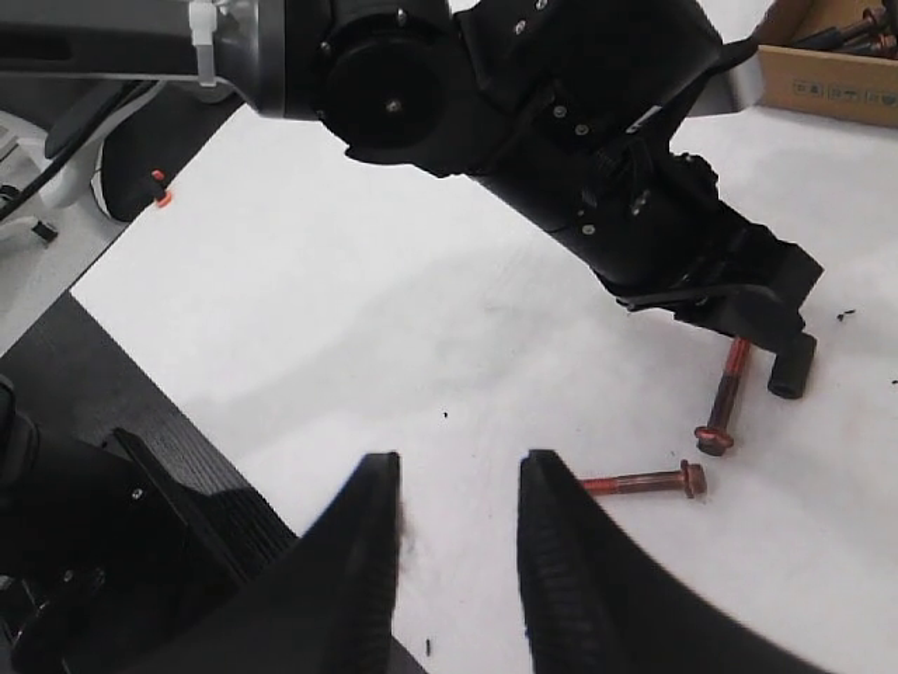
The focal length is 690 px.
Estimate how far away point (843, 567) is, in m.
0.326
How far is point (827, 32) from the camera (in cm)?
44.8
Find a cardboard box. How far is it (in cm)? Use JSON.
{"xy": [818, 83], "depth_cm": 42.4}
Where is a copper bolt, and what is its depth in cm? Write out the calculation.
Pixel: (688, 480)
Endpoints: (590, 479), (705, 479)
Apparent span = 705 − 590 = 115 px
True span ≈ 6.1 cm
Distance = focal length × true span / apparent span = 690 × 6.1 / 115 = 36.6 cm
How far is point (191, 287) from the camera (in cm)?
61.5
